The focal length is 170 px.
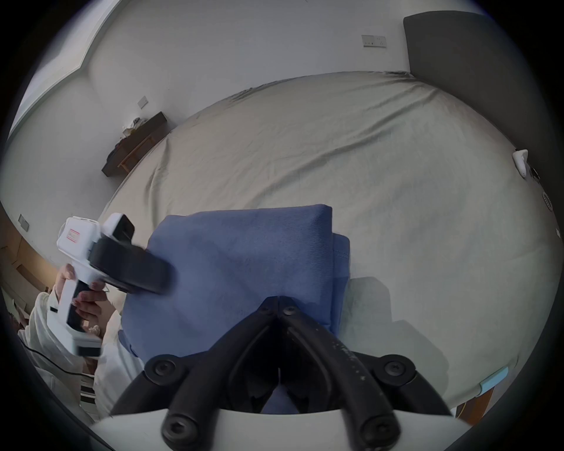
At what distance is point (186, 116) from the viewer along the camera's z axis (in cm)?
125.0

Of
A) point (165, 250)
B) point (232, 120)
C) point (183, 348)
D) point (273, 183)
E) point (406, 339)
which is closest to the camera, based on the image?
point (406, 339)

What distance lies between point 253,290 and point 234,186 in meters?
0.179

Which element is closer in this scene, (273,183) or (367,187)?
(367,187)

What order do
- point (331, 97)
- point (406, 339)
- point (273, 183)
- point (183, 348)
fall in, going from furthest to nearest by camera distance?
point (331, 97) > point (273, 183) > point (183, 348) > point (406, 339)

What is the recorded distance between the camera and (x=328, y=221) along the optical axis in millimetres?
110

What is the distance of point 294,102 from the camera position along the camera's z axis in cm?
44.7

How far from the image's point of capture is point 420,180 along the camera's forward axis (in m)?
0.156

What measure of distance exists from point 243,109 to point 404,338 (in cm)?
79.9

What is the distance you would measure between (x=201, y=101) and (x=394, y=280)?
175.1 cm

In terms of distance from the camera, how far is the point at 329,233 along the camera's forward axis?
0.356ft

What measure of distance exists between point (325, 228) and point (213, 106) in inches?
57.22

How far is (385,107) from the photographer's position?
11.35 inches

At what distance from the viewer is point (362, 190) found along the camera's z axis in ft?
0.570

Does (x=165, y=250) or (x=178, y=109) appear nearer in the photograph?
(x=165, y=250)

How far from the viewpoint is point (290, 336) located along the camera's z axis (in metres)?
0.069

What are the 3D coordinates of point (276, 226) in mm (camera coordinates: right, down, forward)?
(-4, 1, 115)

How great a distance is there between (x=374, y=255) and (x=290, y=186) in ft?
0.428

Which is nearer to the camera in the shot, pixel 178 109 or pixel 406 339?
pixel 406 339

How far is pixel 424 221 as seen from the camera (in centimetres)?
12.9

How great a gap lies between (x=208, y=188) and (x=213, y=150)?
0.168 m

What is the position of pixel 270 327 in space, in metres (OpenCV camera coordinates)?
(-0.006, 0.051, 0.074)

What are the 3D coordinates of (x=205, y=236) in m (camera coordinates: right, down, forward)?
(-0.070, 0.010, 0.142)
